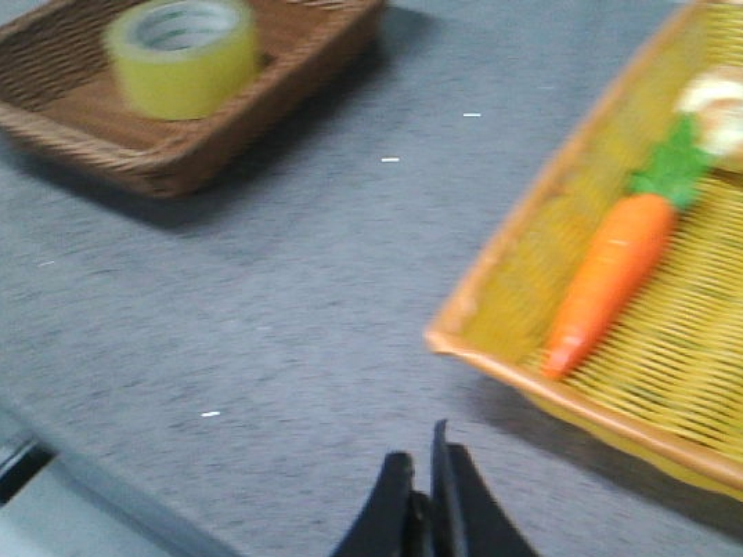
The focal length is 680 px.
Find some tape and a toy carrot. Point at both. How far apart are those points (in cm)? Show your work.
Tape: at (180, 54), depth ≈ 50.0 cm
Toy carrot: at (630, 242), depth ≈ 39.0 cm
Gap in the image plane ≈ 32.9 cm
Depth gap = 50.0 - 39.0 = 11.0 cm
Straight-line distance = sqrt(gap in the image plane^2 + depth gap^2) = sqrt(32.9^2 + 11.0^2) = 34.7 cm
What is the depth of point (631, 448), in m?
0.306
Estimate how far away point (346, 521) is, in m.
0.330
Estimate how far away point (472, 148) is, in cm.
52.1
